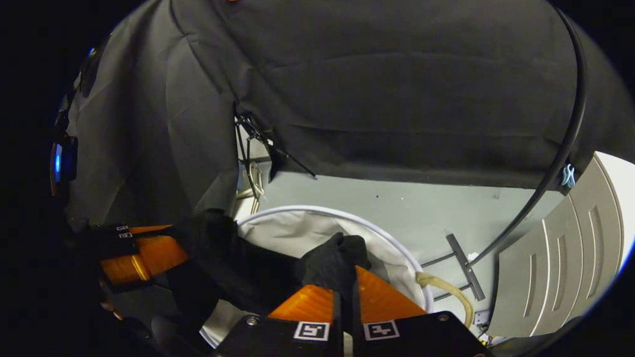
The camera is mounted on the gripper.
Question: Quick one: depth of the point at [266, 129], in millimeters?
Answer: 886 millimeters

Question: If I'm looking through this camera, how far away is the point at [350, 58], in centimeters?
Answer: 53.0 centimeters

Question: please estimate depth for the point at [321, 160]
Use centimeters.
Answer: 92.8 centimeters

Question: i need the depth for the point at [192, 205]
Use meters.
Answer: 0.697 meters

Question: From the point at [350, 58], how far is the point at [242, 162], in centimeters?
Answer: 71.1 centimeters

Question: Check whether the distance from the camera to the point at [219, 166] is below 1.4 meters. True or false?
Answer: true

